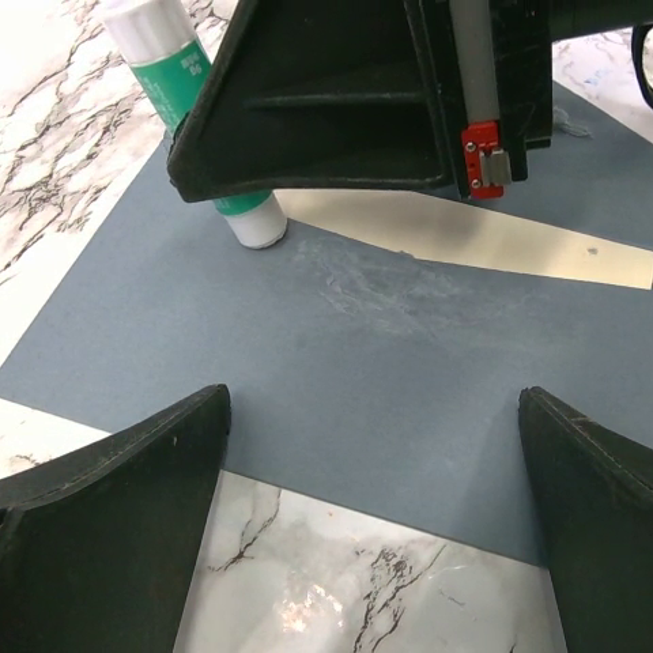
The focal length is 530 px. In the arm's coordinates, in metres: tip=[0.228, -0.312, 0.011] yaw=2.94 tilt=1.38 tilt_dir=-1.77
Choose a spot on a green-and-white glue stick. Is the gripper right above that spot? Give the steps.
Green-and-white glue stick: at (154, 34)
Where the gripper would land: (373, 405)
Gap right in the image ~ -0.050 m
Gap up in the image ~ 0.067 m
Image right, in the arm's axes = (cos(yaw), sin(yaw)) = (cos(2.94), sin(2.94)) = (-0.980, 0.200)
Image up, in the arm's axes = (-sin(yaw), cos(yaw)) = (-0.200, -0.980)
Move = gap right * image right + gap up * image up = -0.050 * (-0.980, 0.200) + 0.067 * (-0.200, -0.980) = (0.036, -0.076) m
Target = tip + move = (0.228, -0.312) + (0.036, -0.076) = (0.264, -0.388) m
Distance to move = sqrt(0.036**2 + (-0.076)**2) = 0.084 m
Lined up (within 0.02 m)? 0.084 >= 0.02, so no
